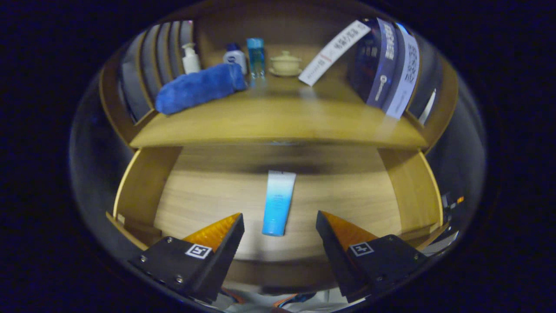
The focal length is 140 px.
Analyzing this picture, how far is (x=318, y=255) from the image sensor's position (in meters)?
0.17

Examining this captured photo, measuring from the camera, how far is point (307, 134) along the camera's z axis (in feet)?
0.51

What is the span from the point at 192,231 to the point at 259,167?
0.18m

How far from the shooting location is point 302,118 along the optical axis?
0.581 feet

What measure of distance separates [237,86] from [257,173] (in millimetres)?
188

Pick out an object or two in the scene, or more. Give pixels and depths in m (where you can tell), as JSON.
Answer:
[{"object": "white pump bottle", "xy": [190, 59]}, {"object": "wooden drawer", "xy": [143, 191]}, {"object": "white box", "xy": [334, 52]}, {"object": "countertop", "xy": [278, 122], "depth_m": 0.169}, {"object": "rolled blue towel", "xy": [199, 88], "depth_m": 0.177}, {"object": "cream lidded cup", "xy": [285, 63], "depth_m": 0.260}]

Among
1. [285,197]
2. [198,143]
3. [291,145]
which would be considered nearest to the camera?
[198,143]

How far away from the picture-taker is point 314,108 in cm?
19.6

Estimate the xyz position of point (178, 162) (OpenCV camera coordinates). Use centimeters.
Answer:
(-22.9, 0.1, 25.9)

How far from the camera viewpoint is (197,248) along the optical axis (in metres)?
0.06

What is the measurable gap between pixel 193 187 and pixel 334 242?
25.0 centimetres

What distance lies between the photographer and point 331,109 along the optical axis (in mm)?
197

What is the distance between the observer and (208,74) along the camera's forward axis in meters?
0.17

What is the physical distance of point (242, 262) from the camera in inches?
6.16

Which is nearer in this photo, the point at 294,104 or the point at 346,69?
the point at 294,104

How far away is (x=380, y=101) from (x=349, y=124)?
0.405ft

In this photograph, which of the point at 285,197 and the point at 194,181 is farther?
the point at 194,181

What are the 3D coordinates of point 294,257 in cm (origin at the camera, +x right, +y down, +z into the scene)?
(2.1, 16.3, 16.7)
